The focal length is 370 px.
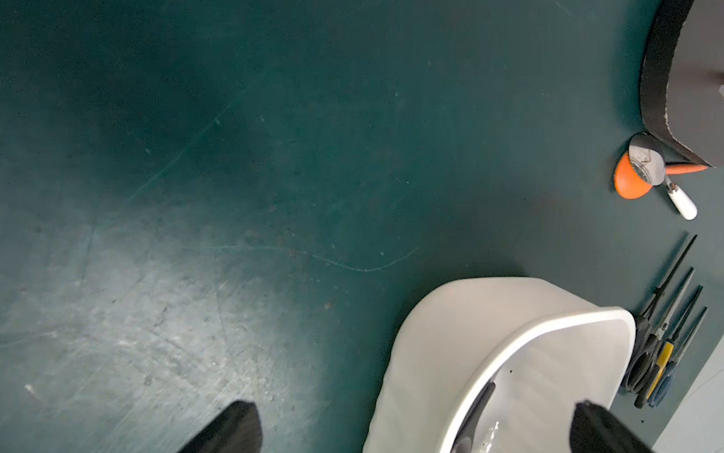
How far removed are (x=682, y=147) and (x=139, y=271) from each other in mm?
345

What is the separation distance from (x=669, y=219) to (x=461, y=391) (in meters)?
0.328

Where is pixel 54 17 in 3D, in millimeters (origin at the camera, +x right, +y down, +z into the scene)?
(-79, -51, 108)

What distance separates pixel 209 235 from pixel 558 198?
0.673 ft

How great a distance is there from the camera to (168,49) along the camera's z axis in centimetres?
12.0

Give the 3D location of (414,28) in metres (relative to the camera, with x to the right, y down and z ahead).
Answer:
(0.022, -0.077, 0.148)

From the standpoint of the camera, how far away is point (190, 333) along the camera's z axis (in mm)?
154

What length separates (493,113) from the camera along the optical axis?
0.592 ft

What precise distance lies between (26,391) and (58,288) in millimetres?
36

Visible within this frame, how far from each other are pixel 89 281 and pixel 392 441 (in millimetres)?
140

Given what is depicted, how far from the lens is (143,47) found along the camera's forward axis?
117 millimetres

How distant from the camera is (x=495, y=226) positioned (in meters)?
0.210

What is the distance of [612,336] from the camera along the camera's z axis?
204 millimetres

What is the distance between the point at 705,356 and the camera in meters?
0.575

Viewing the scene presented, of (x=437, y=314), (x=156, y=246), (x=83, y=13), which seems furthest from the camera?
(x=437, y=314)

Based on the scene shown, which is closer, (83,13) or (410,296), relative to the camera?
(83,13)

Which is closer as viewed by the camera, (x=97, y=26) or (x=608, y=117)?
(x=97, y=26)

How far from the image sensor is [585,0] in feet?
0.593

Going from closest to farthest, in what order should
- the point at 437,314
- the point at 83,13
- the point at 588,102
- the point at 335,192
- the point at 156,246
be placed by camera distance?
the point at 83,13
the point at 156,246
the point at 335,192
the point at 437,314
the point at 588,102

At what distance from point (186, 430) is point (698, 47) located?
35.4 cm

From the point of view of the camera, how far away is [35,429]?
5.63 inches

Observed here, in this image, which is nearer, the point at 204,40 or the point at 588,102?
the point at 204,40

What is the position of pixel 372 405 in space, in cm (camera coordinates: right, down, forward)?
(0.8, 9.7, 21.5)
